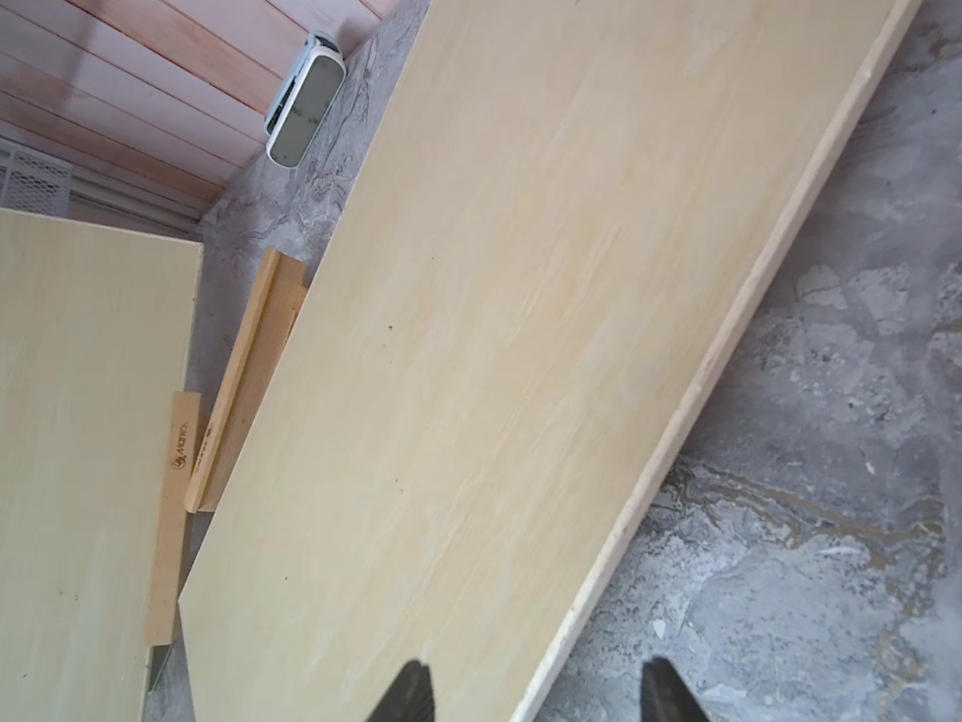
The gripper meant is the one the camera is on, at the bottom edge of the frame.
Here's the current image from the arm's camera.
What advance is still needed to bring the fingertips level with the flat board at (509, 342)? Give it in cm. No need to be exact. 12 centimeters
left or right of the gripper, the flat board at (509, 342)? left
